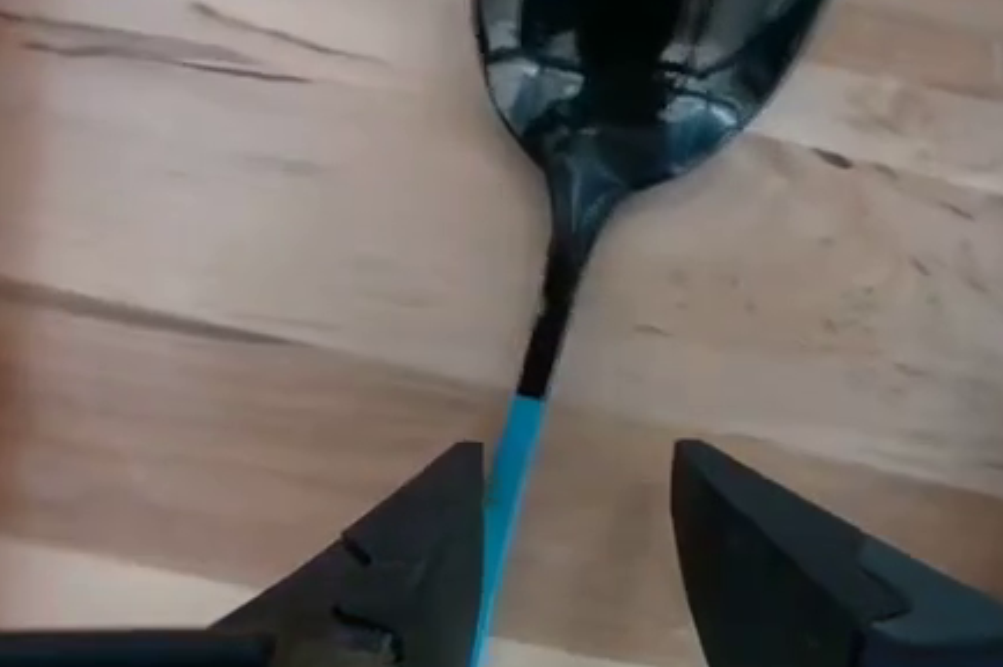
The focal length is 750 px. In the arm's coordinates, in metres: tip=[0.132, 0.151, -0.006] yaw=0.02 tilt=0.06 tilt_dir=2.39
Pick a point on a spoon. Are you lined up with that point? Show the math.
Spoon: at (654, 28)
Where the gripper would land: (584, 423)
Gap right in the image ~ 0.007 m
Gap up in the image ~ 0.060 m
Image right, in the arm's axes = (cos(yaw), sin(yaw)) = (cos(0.02), sin(0.02)) = (1.000, 0.020)
Image up, in the arm's axes = (-sin(yaw), cos(yaw)) = (-0.020, 1.000)
Move = gap right * image right + gap up * image up = 0.007 * (1.000, 0.020) + 0.060 * (-0.020, 1.000) = (0.006, 0.060) m
Target = tip + move = (0.132, 0.151) + (0.006, 0.060) = (0.138, 0.211) m
Distance to move = sqrt(0.006**2 + 0.060**2) = 0.060 m
Lined up (within 0.02 m)? 0.060 >= 0.02, so no
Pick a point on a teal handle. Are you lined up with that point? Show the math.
Teal handle: at (508, 468)
Where the gripper would land: (584, 423)
Gap right in the image ~ -0.012 m
Gap up in the image ~ -0.006 m
Image right, in the arm's axes = (cos(yaw), sin(yaw)) = (cos(0.02), sin(0.02)) = (1.000, 0.020)
Image up, in the arm's axes = (-sin(yaw), cos(yaw)) = (-0.020, 1.000)
Move = gap right * image right + gap up * image up = -0.012 * (1.000, 0.020) + (-0.006) * (-0.020, 1.000) = (-0.012, -0.006) m
Target = tip + move = (0.132, 0.151) + (-0.012, -0.006) = (0.120, 0.145) m
Distance to move = sqrt((-0.012)**2 + (-0.006)**2) = 0.013 m
Lined up (within 0.02 m)? 0.013 < 0.02, so yes
